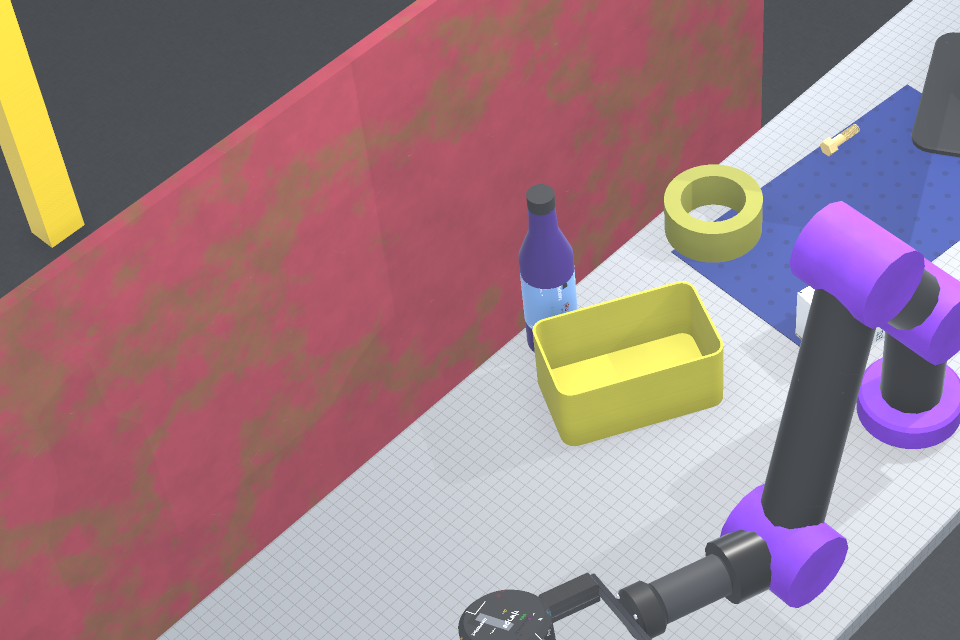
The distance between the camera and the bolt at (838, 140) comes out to 246 centimetres.
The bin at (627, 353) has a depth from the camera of 228 centimetres.
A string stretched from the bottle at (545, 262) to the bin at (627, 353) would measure 17 centimetres.
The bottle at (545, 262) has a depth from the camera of 218 centimetres.
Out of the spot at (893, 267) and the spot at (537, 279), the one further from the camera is the spot at (537, 279).
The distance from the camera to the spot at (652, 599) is 193 centimetres.
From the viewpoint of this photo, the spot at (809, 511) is 195 centimetres away.
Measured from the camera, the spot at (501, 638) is 185 centimetres away.
